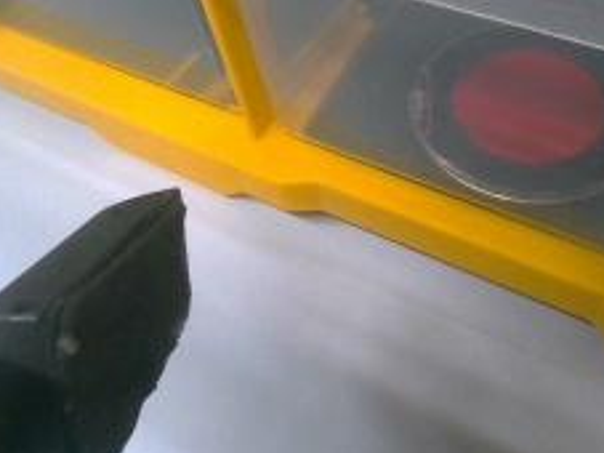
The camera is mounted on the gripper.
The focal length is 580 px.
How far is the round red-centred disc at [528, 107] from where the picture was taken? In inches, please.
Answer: 4.0 in.
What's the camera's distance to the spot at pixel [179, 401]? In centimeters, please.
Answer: 15.4 cm.
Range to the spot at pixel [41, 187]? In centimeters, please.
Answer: 20.1 cm.
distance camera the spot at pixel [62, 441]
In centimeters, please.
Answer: 6.9 cm.
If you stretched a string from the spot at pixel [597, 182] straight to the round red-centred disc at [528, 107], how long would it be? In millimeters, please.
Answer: 22 mm.
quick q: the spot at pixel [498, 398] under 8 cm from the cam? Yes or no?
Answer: No.
